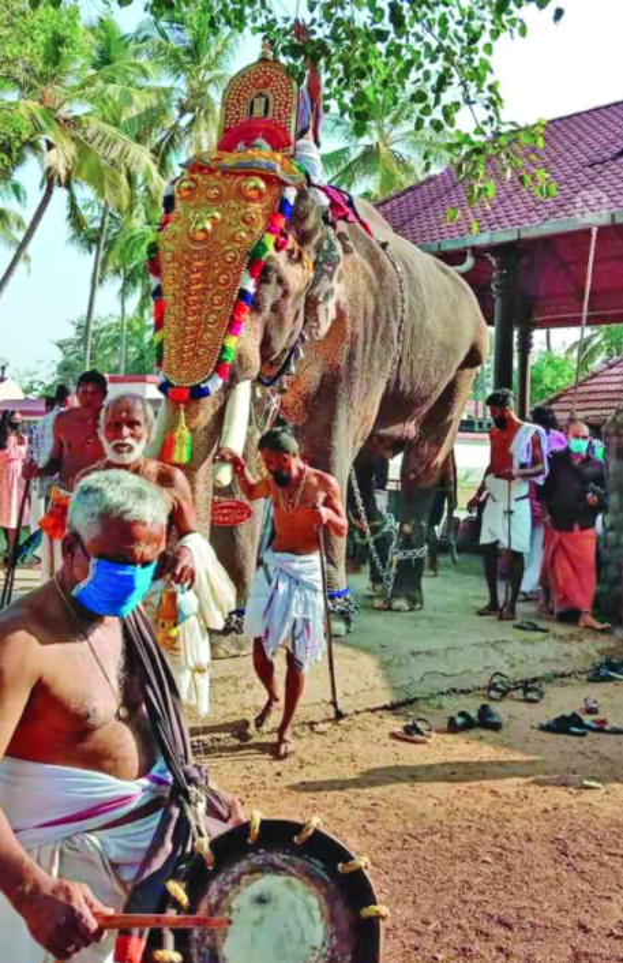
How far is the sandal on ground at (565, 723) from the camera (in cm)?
535.9
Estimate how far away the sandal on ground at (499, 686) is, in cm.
608.2
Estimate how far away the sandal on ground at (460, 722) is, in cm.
528.9
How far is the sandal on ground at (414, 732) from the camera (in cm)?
508.6
